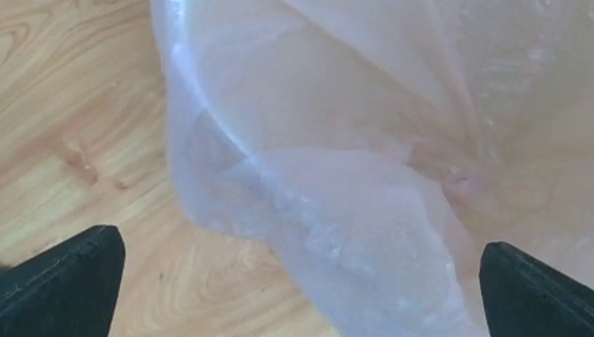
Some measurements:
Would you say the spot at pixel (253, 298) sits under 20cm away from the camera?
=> no
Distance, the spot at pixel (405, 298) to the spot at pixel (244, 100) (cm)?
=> 6.9cm
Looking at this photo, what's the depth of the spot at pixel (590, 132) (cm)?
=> 32.0cm
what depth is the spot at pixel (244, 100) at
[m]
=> 0.172m
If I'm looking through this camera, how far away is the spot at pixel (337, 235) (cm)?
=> 16.6cm
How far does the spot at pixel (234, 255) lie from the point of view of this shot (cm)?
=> 43.3cm
